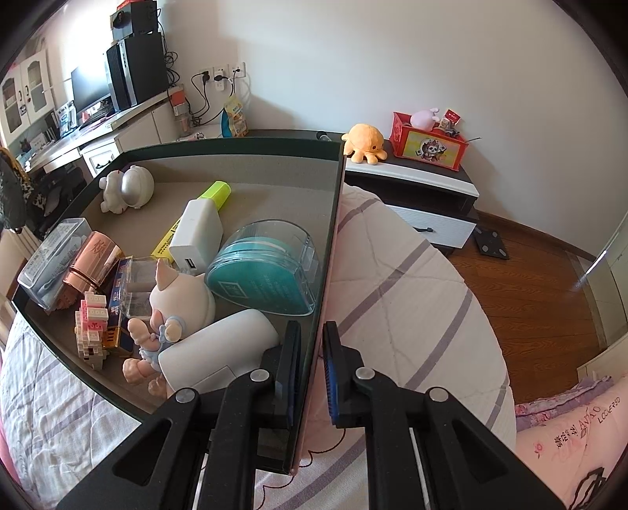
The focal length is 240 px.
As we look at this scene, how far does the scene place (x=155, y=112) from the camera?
2.516 feet

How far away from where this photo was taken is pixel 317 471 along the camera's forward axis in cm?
9.7

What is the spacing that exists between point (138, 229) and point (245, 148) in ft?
0.445

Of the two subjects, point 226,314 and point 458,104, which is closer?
point 226,314

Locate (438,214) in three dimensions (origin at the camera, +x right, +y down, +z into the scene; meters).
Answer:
(0.556, -0.234, 0.920)

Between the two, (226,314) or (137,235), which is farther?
(137,235)

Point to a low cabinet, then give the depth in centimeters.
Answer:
(411,169), 86.9 centimeters

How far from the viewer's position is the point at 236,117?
921 mm

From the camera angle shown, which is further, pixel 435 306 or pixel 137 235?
pixel 137 235

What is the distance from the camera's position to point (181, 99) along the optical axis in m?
0.861

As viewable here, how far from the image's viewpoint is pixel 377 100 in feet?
2.941

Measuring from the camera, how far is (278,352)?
0.309 feet

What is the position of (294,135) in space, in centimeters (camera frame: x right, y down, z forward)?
(-7.3, -63.3, 102.0)

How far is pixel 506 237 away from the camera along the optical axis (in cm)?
123.7

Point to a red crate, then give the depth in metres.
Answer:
[428, 142], 0.840 metres

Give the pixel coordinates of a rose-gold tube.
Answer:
[92, 259]

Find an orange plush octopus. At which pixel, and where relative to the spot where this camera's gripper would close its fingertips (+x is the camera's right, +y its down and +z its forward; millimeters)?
(364,142), offset (211, -524, 698)

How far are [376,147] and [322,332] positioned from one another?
3.068ft

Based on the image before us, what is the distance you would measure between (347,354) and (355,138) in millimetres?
939

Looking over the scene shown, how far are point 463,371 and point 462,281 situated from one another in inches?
3.15

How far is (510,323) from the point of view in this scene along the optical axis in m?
0.879
